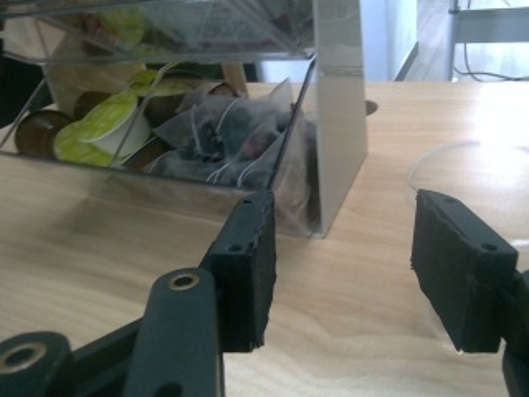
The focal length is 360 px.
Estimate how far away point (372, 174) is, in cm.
32.5
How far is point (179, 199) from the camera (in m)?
0.285
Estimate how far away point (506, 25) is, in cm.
154.1
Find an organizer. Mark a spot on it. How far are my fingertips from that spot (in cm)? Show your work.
Where the fingertips would meet: at (343, 219), depth ≈ 11.2 cm
Organizer: at (121, 53), depth ≈ 27.3 cm
Ahead = object depth - fingertip depth = 27.3 - 11.2 = 16.1 cm
Right of the fingertips ≈ -15.7 cm
Down from the fingertips ≈ -11.7 cm
Total distance = √(ahead² + right² + down²) = √(16.1² + (-15.7)² + (-11.7)²) = 25.3 cm
